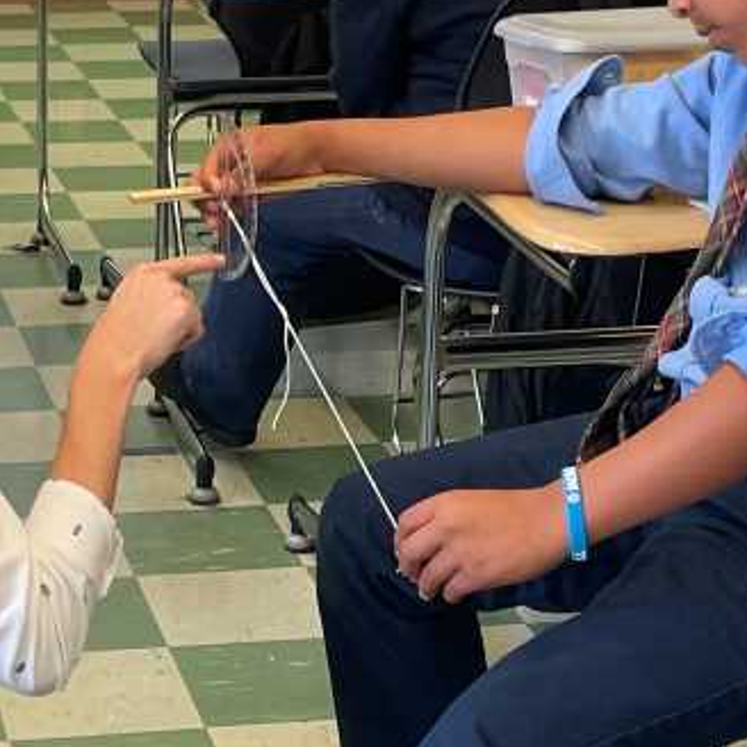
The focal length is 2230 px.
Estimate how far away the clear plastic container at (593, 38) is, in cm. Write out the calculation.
Opposite edges: (509, 84), (705, 40)
Physical size ≈ 21.9 cm
Size in the image = √((705 - 509)² + (84 - 40)²) = 201 px
Distance = focal length · physical size / size in the image = 2230 · 21.9 / 201 = 243.0 cm
